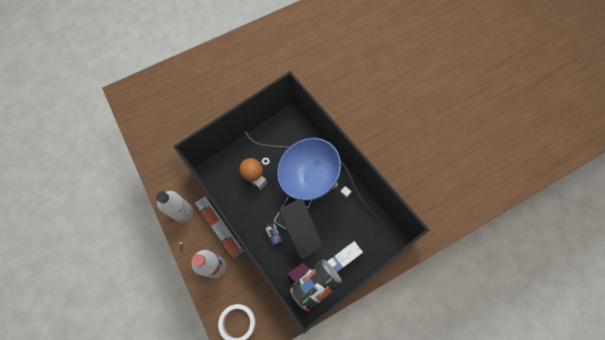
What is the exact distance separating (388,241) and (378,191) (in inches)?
6.00

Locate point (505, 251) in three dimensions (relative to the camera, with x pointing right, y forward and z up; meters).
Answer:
(0.942, 1.734, -0.378)

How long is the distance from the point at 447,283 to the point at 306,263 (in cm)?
91.2

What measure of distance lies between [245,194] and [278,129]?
241mm

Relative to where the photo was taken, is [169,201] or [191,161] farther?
[191,161]

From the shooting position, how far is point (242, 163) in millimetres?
1109

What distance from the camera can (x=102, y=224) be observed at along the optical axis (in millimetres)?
1847

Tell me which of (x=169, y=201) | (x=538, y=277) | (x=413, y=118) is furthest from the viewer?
(x=538, y=277)

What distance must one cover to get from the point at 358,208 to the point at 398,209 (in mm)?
145

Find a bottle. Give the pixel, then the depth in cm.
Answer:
(209,264), 97.5 cm

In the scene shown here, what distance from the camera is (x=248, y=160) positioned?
1.109m

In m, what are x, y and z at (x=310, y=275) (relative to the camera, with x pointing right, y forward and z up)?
(0.020, 0.907, -0.253)

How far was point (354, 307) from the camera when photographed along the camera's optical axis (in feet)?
5.492

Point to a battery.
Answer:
[273, 234]

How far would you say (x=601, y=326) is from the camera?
5.279 ft

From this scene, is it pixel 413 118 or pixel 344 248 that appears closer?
pixel 344 248

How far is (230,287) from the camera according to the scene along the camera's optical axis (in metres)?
1.085

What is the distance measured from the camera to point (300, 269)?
100.7 centimetres

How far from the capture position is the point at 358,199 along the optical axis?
115.8 centimetres
